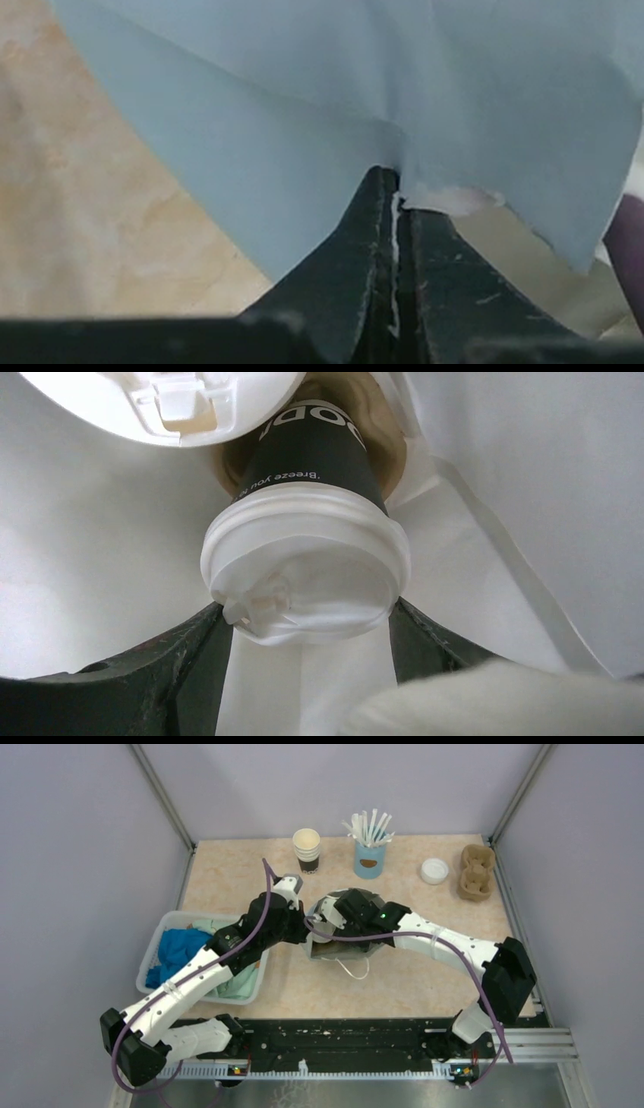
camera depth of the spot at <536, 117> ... 10.9 cm
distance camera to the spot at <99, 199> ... 34.6 cm
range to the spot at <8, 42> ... 33.5 cm
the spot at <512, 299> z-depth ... 8.5 cm
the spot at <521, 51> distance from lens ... 10.7 cm
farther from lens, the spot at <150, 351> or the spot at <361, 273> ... the spot at <361, 273>
